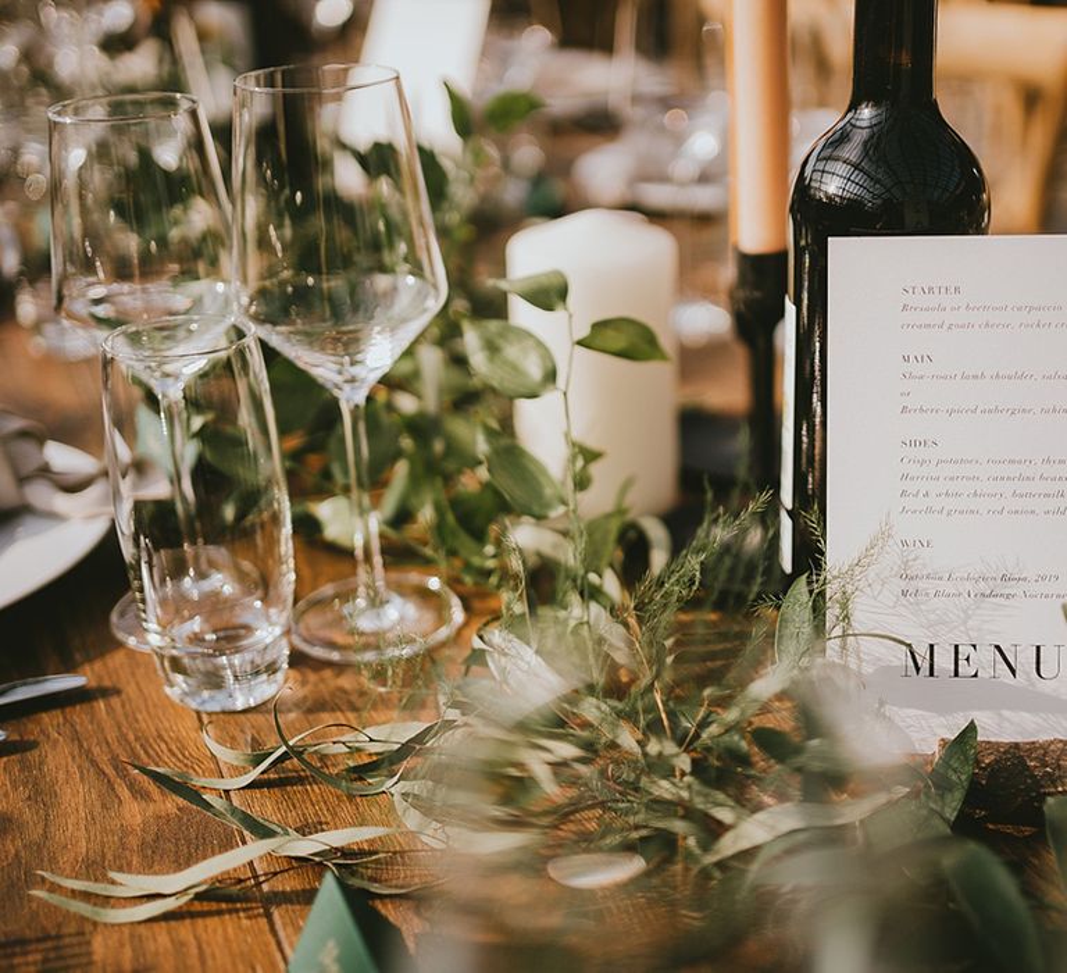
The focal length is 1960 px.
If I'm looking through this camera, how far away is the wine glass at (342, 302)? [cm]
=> 77.4 centimeters.
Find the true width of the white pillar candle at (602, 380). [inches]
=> 3.1 inches or so.
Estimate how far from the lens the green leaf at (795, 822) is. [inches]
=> About 25.0 inches.
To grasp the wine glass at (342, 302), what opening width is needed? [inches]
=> It measures about 3.1 inches.
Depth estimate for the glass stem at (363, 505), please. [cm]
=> It's 83.6 centimeters away.
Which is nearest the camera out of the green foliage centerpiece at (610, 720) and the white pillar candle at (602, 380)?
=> The green foliage centerpiece is nearer the lens.
